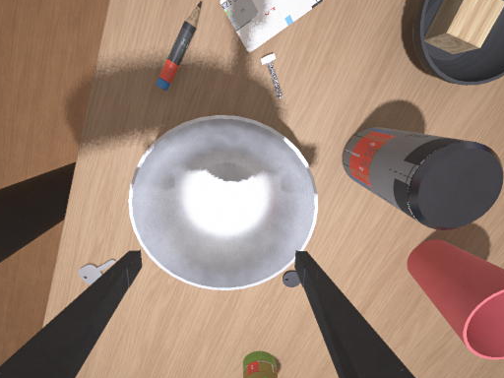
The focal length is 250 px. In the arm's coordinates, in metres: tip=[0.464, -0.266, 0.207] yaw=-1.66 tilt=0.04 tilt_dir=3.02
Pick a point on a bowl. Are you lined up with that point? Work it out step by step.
Bowl: at (222, 202)
Going straight down, the gripper lands at: (225, 196)
Gap right in the image ≈ -0.002 m
Gap up in the image ≈ -0.008 m
Image right, in the arm's axes = (cos(yaw), sin(yaw)) = (cos(-1.66), sin(-1.66)) = (-0.089, -0.996)
Image up, in the arm's axes = (-sin(yaw), cos(yaw)) = (0.996, -0.089)
Move = gap right × image right + gap up × image up = -0.002 × (-0.089, -0.996) + (-0.008) × (0.996, -0.089) = (-0.008, 0.003) m
Target = tip + move = (0.464, -0.266) + (-0.008, 0.003) = (0.456, -0.263) m
Length of the move = √((-0.008)² + 0.003²) = 0.009 m
Lined up (within 0.02 m)? 0.009 < 0.02, so yes
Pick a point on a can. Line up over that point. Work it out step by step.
Can: at (426, 174)
Going straight down, the gripper lands at: (225, 196)
Gap right in the image ≈ 0.141 m
Gap up in the image ≈ 0.059 m
Image right, in the arm's axes = (cos(yaw), sin(yaw)) = (cos(-1.66), sin(-1.66)) = (-0.089, -0.996)
Image up, in the arm's axes = (-sin(yaw), cos(yaw)) = (0.996, -0.089)
Move = gap right × image right + gap up × image up = 0.141 × (-0.089, -0.996) + 0.059 × (0.996, -0.089) = (0.046, -0.146) m
Target = tip + move = (0.464, -0.266) + (0.046, -0.146) = (0.510, -0.412) m
Length of the move = √(0.046² + (-0.146)²) = 0.153 m
Lined up already (within 0.02 m)? 0.153 ≥ 0.02, so no
